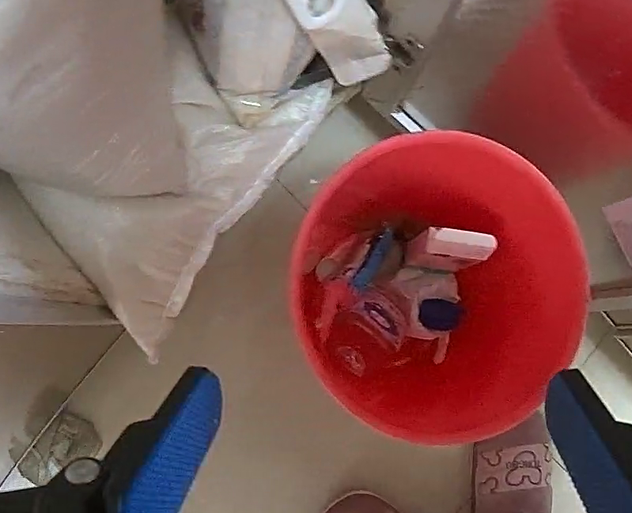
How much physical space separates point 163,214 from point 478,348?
31.9cm

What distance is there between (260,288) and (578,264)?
31.3cm

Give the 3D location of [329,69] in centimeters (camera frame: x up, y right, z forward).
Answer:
(17.9, 1.0, 44.3)

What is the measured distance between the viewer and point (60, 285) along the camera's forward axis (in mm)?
328

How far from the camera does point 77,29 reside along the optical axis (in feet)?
0.640

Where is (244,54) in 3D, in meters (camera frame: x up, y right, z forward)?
(0.170, -0.064, 0.384)

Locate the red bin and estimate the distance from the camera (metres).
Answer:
[438, 284], 0.494 metres

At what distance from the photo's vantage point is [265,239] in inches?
20.36

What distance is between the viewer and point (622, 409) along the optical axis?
0.485 metres

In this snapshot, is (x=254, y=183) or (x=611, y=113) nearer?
(x=611, y=113)

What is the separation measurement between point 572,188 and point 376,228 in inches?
7.85

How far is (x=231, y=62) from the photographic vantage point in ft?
1.283

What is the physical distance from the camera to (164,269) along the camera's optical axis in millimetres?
412

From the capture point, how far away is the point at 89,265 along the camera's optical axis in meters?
0.385

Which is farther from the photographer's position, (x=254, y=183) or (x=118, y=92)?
(x=254, y=183)

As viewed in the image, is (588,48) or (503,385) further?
(503,385)

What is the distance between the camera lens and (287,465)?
476 mm

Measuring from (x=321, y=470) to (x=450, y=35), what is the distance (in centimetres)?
43.8
